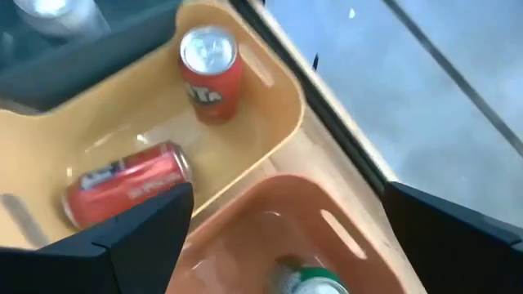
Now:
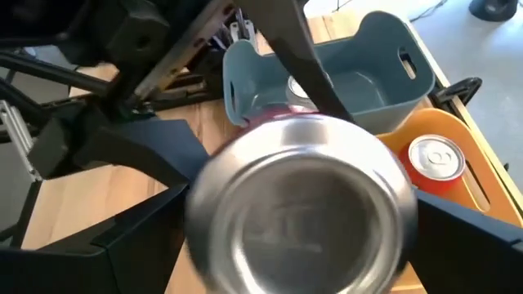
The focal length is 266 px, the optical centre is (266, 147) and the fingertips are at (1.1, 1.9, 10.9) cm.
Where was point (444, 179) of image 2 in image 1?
[222, 71]
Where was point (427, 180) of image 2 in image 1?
[209, 78]
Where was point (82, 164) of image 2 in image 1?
out of view
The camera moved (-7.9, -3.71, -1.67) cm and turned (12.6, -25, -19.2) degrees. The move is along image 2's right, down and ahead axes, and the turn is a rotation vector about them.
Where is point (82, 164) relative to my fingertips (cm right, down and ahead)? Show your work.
Match in image 1: out of view, so can't triangulate
Estimated depth ≈ 12.0 cm
Right of the camera = (x - centre x) * depth / focal length = (82 - 266) * 12.0 / 266 = -8.3 cm
Down from the camera = (y - centre y) * depth / focal length = (164 - 147) * 12.0 / 266 = 0.8 cm
Offset = (right, down, depth) - fingertips = (-8.3, 0.8, 12.0) - (1.1, 1.9, 10.9) = (-9.4, -1.1, 1.1) cm
Between the fingers? no
